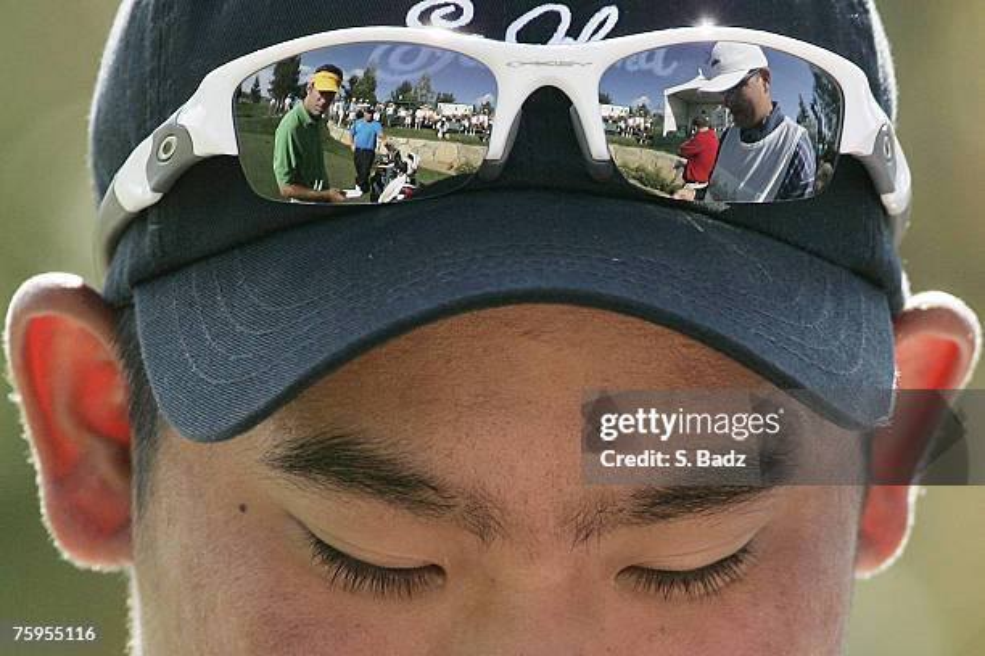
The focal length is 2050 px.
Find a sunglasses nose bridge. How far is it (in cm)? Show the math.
Location: (549, 113)
Edge pixels: (496, 123), (601, 124)
Apparent size = sqrt((601 - 496)^2 + (124 - 123)^2) = 105 px
Real size ≈ 2.0 cm
Depth = focal length * real size / apparent size = 2050 * 2.0 / 105 = 39.0 cm
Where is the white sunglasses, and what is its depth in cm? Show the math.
Location: (478, 103)
Edge pixels: (131, 155), (884, 116)
Apparent size = sqrt((884 - 131)^2 + (155 - 116)^2) = 754 px
Real size ≈ 14.5 cm
Depth = focal length * real size / apparent size = 2050 * 14.5 / 754 = 39.4 cm
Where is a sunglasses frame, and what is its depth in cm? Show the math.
Location: (515, 84)
Edge pixels: (136, 148), (869, 90)
Apparent size = sqrt((869 - 136)^2 + (148 - 90)^2) = 735 px
Real size ≈ 14.2 cm
Depth = focal length * real size / apparent size = 2050 * 14.2 / 735 = 39.6 cm
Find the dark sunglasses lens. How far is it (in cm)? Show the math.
Location: (366, 123)
Edge pixels: (237, 135), (494, 110)
Apparent size = sqrt((494 - 237)^2 + (135 - 110)^2) = 258 px
Real size ≈ 4.9 cm
Depth = focal length * real size / apparent size = 2050 * 4.9 / 258 = 38.9 cm
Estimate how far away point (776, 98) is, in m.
0.397
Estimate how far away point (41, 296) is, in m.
0.446
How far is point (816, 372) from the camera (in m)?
0.385
